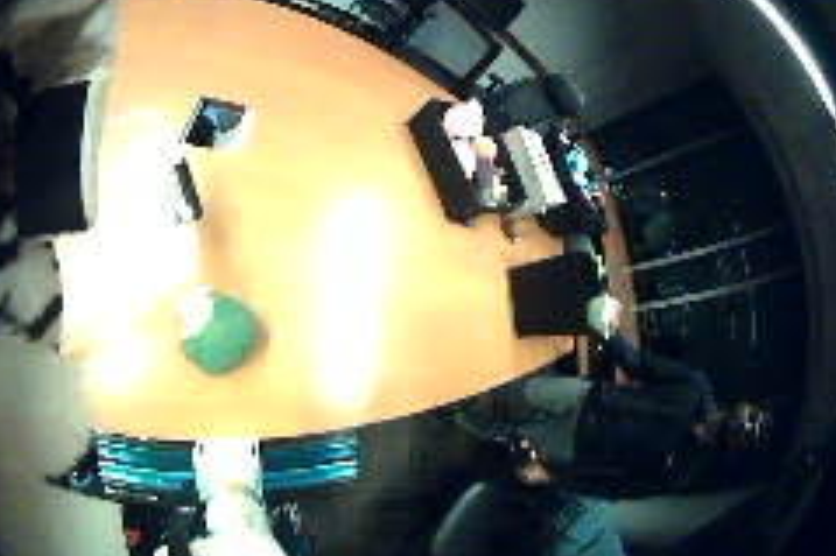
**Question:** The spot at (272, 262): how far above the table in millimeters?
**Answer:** About 0 mm

